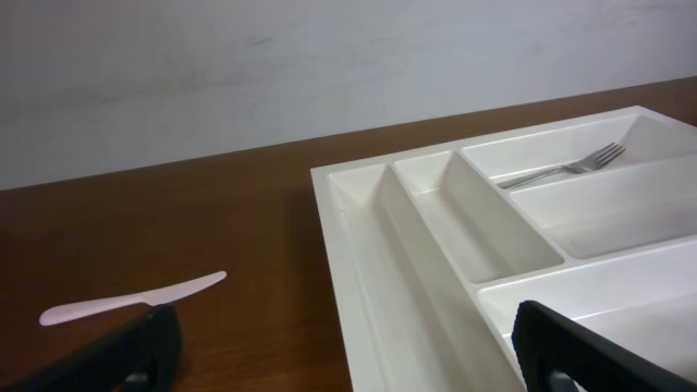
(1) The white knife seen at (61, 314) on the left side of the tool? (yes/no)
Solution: Yes.
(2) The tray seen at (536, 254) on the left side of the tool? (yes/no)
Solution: No.
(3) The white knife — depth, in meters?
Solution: 0.337
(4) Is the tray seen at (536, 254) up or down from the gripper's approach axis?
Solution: down
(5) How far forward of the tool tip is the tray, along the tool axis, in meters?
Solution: 0.167
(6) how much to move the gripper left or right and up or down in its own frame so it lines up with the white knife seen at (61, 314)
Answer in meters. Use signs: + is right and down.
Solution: -0.278, 0.178
